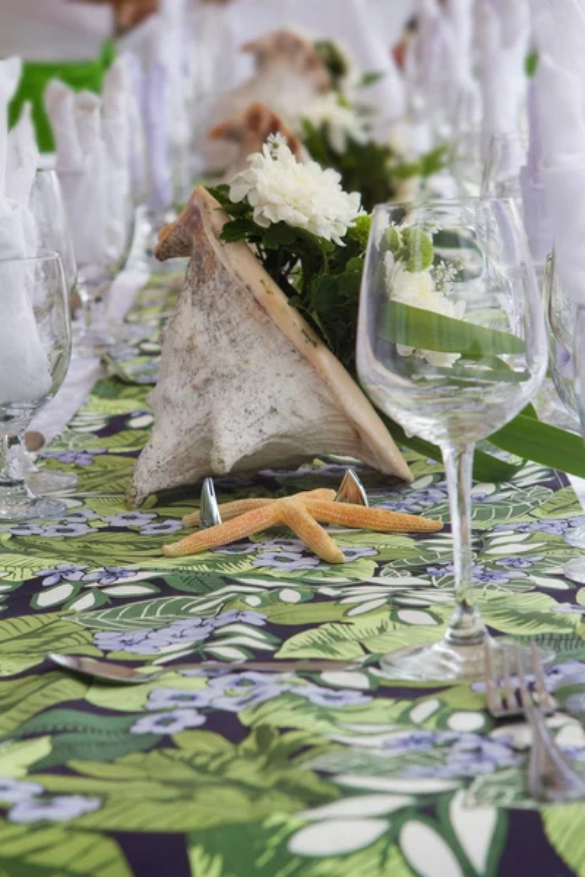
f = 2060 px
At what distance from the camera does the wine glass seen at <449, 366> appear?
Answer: 85.6 cm
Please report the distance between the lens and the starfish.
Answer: 102.9 cm
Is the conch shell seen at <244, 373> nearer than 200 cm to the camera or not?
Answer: Yes
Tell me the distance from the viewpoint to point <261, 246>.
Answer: 115.1 cm
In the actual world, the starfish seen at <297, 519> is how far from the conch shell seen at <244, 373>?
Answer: 12.9 cm
